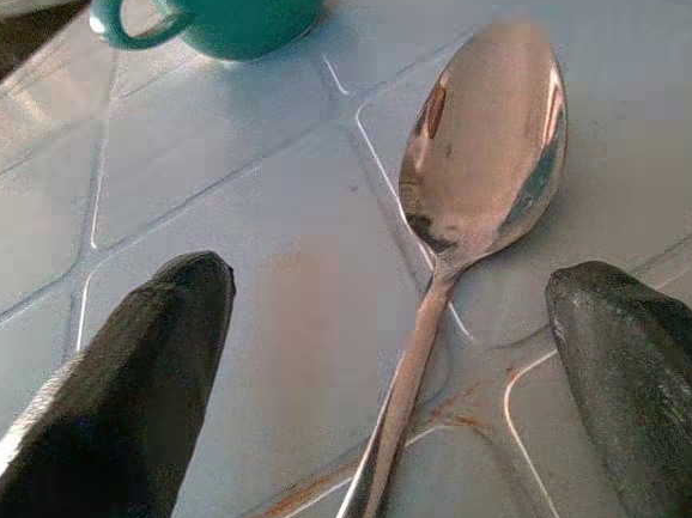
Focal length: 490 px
By what amount is the spot at (x=498, y=281) deeper than the spot at (x=122, y=409), in centimeters? Digits only.
Answer:
4.9
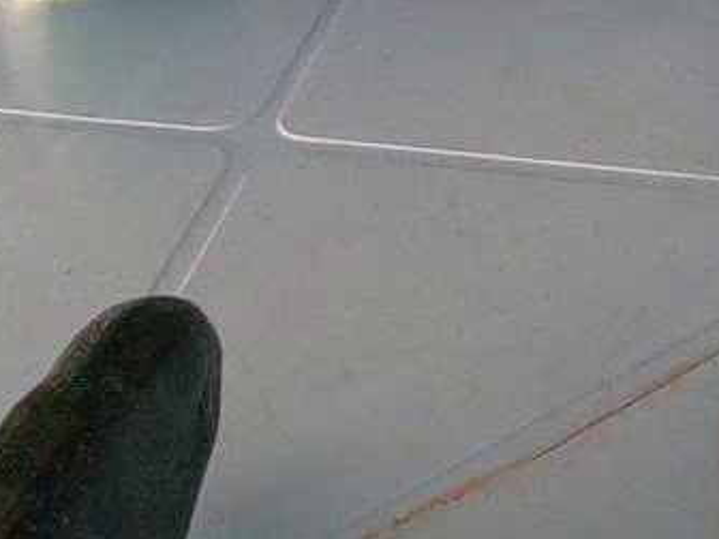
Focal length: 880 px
By what amount is the spot at (x=7, y=227) deeper than the spot at (x=28, y=450), in centimeters? Digits only.
Answer:
10.1
